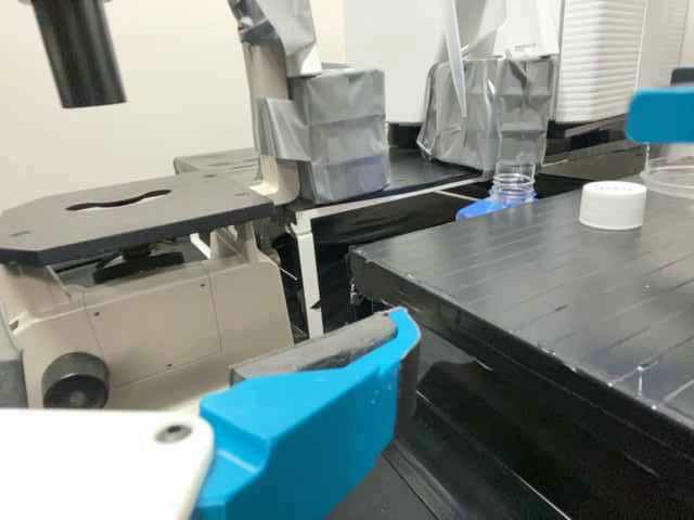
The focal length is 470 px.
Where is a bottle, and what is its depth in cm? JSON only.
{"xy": [512, 182], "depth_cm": 40.6}
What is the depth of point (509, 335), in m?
0.207
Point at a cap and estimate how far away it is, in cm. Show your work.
Location: (613, 205)
Edge pixels: (610, 230), (615, 181)
Span in pixels = sqrt((615 - 610)^2 + (230 - 181)^2) = 49 px
Actual span ≈ 3.4 cm
Depth = focal length * actual span / span in pixels = 470 * 3.4 / 49 = 32.6 cm
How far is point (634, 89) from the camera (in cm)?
58.7
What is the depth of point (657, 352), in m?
0.183
